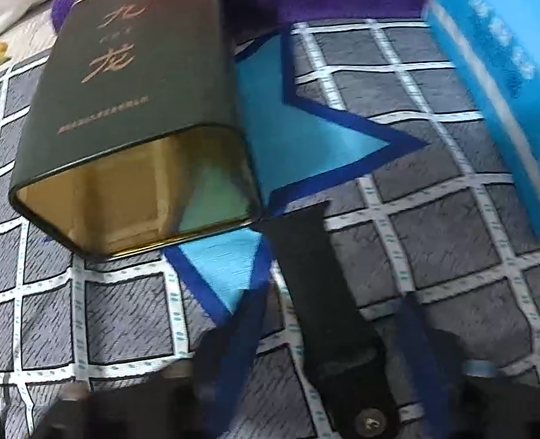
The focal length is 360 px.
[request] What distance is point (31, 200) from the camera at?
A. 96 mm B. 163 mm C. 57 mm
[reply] A. 96 mm
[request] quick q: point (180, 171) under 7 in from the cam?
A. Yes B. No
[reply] A. Yes
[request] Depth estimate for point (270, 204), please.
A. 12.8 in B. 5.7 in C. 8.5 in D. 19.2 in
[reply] B. 5.7 in
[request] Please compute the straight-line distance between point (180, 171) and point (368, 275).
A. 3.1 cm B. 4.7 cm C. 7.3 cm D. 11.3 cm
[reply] C. 7.3 cm
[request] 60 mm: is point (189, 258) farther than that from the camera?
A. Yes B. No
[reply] A. Yes
